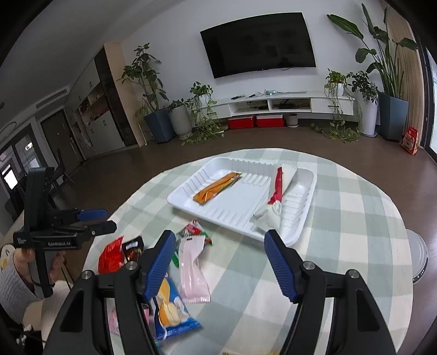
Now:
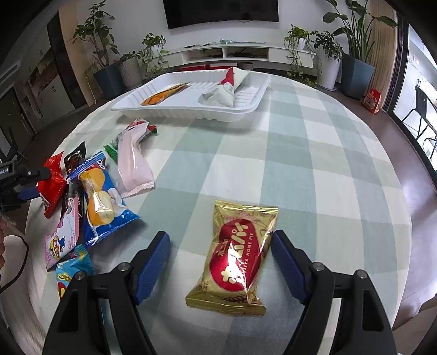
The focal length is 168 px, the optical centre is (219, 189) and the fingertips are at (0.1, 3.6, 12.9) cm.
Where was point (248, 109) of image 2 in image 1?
[292, 241]
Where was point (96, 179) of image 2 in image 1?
[164, 291]
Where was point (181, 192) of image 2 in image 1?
[230, 309]
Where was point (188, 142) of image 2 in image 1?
[238, 262]
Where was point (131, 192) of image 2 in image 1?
[191, 300]
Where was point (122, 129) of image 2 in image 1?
[179, 227]
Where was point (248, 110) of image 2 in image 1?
[292, 242]
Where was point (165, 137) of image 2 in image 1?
[220, 251]
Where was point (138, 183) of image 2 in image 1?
[197, 296]
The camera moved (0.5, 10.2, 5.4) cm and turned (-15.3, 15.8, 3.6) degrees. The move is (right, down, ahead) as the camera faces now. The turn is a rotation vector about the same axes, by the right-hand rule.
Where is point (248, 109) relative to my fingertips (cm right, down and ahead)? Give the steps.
In image 1: (292, 241)
Lens distortion: too large to triangulate
Depth ~ 18.0 cm
Right of the camera ~ 3.4 cm
Down from the camera ~ -9.5 cm
Offset = (right, down, depth) - fingertips = (3.4, -9.5, 18.0) - (0.1, 3.6, 12.9) = (3.3, -13.1, 5.1) cm
Between the fingers? no
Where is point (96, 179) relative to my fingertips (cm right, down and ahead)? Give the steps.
In image 1: (164, 291)
Lens distortion: too large to triangulate
Depth ~ 13.7 cm
Right of the camera ~ -12.5 cm
Down from the camera ~ -1.1 cm
Offset = (right, down, depth) - fingertips = (-12.5, -1.1, 13.7) - (0.1, 3.6, 12.9) = (-12.6, -4.7, 0.8) cm
Between the fingers? no
